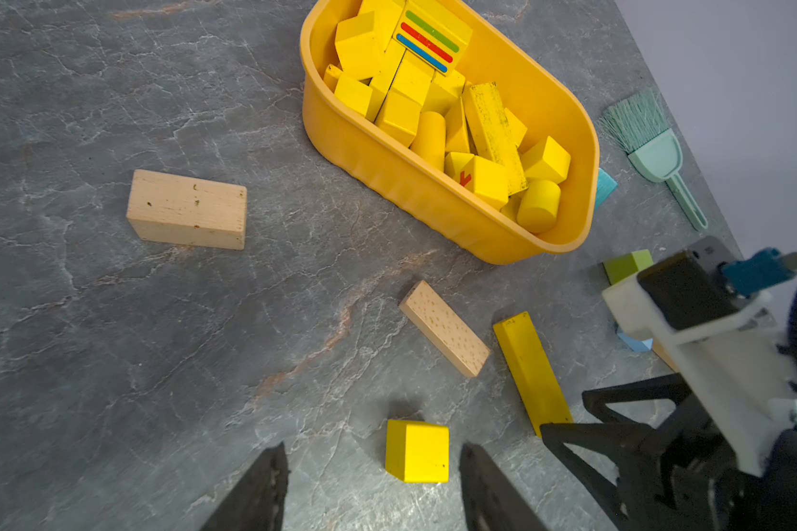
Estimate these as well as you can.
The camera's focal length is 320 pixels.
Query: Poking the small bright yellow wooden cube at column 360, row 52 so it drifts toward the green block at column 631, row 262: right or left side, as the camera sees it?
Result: left
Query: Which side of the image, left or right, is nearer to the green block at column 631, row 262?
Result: right
